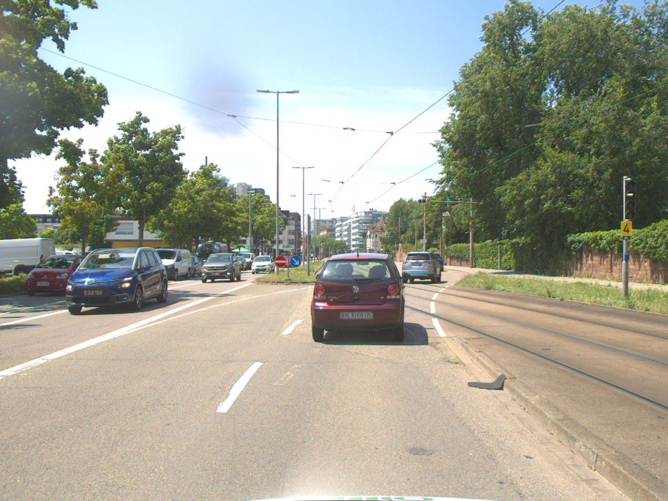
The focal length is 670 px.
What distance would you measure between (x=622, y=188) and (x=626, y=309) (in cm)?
2528

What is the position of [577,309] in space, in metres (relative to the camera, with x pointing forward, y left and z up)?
(17.60, -6.39, -1.49)

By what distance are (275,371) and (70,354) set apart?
350cm

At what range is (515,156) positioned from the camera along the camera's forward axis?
4539 centimetres

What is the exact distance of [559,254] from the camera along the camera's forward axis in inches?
1687

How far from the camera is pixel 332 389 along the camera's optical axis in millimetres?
7588

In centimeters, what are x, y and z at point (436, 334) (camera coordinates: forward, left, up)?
(1250, -191, -148)

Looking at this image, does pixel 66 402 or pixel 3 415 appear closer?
pixel 3 415

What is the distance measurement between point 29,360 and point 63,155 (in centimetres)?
2068

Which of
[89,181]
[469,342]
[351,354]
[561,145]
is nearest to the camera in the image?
[351,354]

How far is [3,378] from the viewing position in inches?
324

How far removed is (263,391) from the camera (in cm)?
745

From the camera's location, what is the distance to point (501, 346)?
10.4 m

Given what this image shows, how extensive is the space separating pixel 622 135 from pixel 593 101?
10.8 feet

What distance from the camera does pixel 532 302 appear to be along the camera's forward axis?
20.5m

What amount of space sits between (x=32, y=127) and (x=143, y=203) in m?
18.1

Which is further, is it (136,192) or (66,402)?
(136,192)

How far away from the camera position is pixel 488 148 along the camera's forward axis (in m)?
48.9

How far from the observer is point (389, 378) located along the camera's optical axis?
825cm

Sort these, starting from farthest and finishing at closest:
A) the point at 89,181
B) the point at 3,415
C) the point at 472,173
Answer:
1. the point at 472,173
2. the point at 89,181
3. the point at 3,415

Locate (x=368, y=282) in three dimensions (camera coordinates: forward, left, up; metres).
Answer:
(10.84, -0.56, -0.48)

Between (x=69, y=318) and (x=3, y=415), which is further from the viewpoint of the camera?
(x=69, y=318)

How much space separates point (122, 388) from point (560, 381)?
16.1 feet
